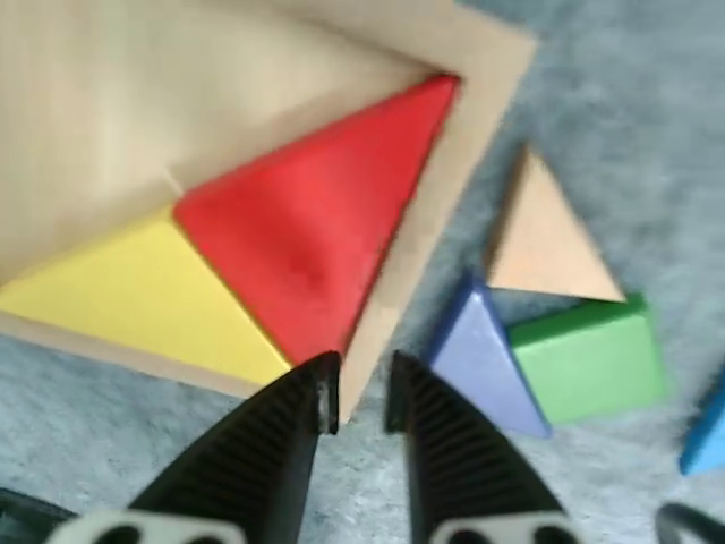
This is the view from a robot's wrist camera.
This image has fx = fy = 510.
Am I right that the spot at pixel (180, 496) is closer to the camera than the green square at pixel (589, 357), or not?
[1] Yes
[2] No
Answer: [1]
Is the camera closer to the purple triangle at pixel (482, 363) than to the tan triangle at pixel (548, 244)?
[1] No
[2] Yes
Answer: [1]
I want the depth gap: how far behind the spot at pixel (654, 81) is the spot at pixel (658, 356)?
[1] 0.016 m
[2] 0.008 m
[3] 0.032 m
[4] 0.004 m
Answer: [3]
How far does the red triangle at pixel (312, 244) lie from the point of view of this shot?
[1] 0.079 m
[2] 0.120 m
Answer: [2]
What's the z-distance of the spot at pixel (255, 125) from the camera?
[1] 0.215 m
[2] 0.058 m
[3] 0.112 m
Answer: [3]
